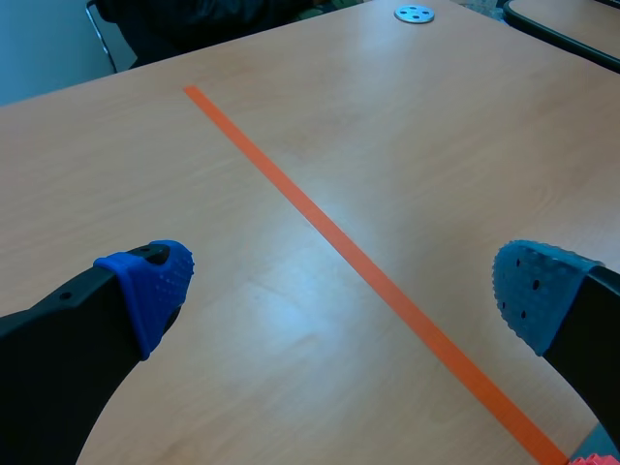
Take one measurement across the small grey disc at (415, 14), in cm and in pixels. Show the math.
Real size ≈ 7.2 cm
Endpoints: (394, 14), (433, 14)
Size in pixels = 433 − 394 = 39 px
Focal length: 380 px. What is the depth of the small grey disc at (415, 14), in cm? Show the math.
Depth = focal length × real size / size in pixels = 380 × 7.2 / 39 = 70.2 cm
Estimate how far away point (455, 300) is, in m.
0.338
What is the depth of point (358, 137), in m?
0.472
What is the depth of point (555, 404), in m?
0.285
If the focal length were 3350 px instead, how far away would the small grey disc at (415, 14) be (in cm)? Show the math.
Depth = focal length × real size / size in pixels = 3350 × 7.2 / 39 = 618.5 cm
